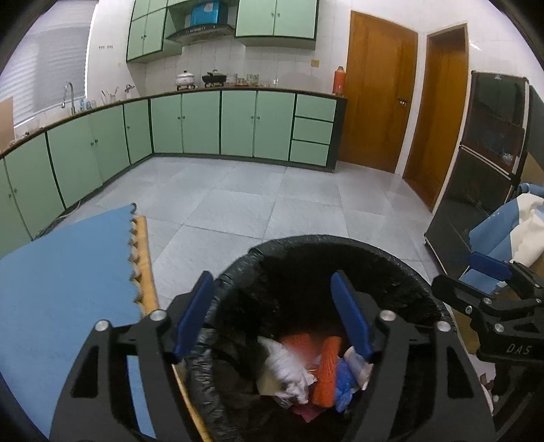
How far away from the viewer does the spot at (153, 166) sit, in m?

1.95

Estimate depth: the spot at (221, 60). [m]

1.95

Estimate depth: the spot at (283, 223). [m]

1.26

